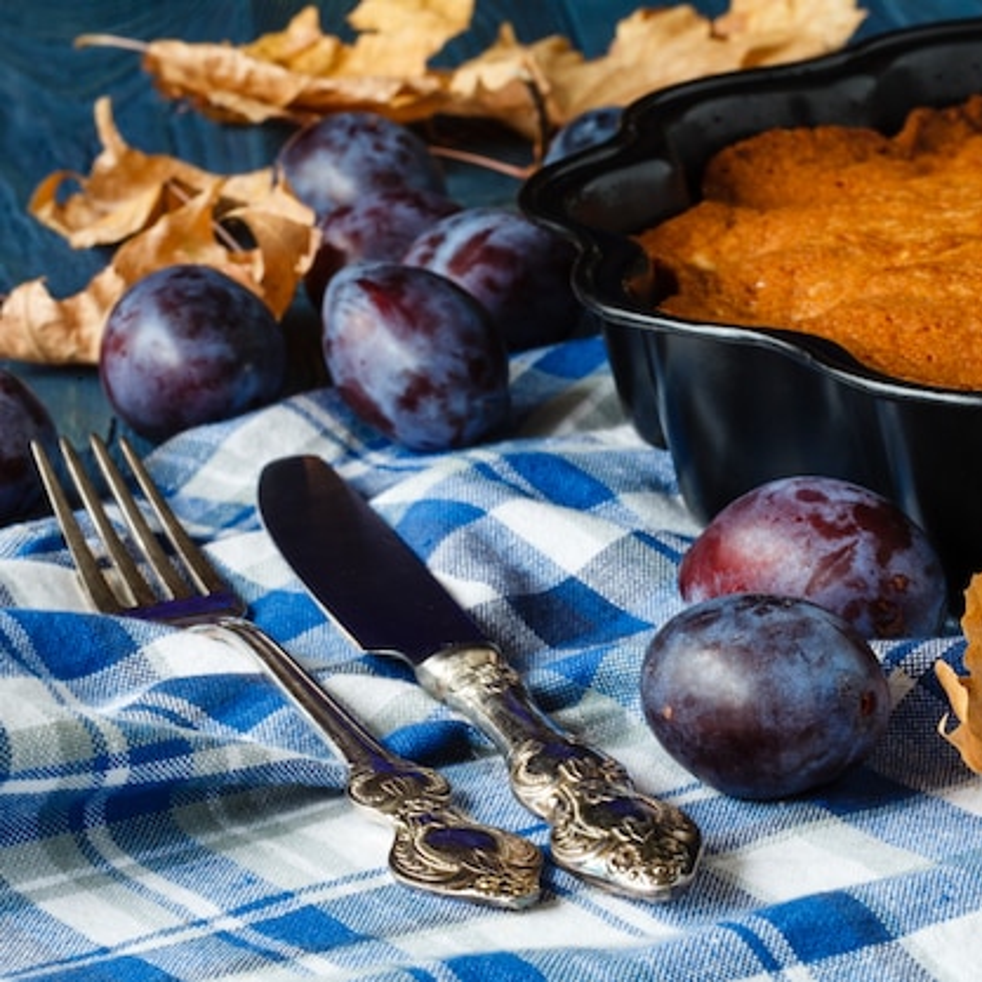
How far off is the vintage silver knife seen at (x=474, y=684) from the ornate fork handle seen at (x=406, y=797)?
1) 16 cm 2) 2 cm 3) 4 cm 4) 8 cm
3)
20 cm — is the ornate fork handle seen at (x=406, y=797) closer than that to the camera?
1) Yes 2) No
2)
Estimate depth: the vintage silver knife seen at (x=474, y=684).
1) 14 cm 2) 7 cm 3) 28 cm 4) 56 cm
4)
